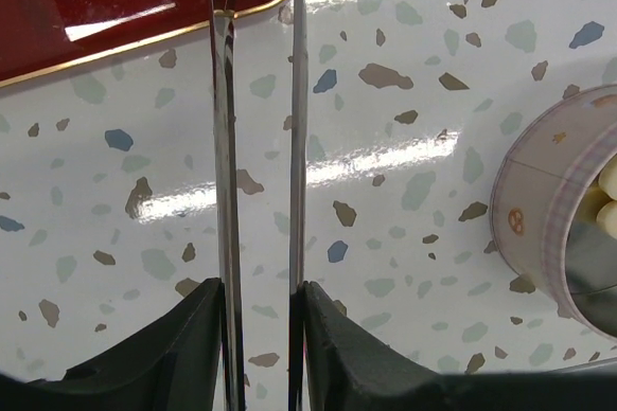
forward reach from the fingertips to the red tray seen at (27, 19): 13.4 cm
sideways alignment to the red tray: left 12.1 cm
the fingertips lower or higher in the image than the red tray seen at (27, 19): lower
